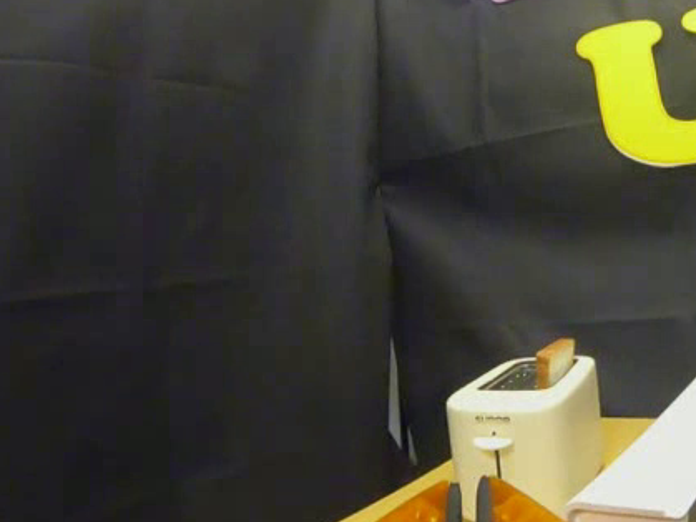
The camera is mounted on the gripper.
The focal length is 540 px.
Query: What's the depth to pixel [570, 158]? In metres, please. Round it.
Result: Roughly 0.88 m from the viewpoint.
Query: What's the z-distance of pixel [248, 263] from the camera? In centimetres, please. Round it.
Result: Approximately 95 cm.
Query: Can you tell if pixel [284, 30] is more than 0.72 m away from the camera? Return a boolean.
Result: True
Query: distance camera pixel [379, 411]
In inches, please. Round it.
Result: 43 in, roughly.
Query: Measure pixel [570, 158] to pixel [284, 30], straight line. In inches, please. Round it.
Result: roughly 25 in
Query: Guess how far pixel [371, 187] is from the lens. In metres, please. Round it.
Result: It's 1.13 m away.
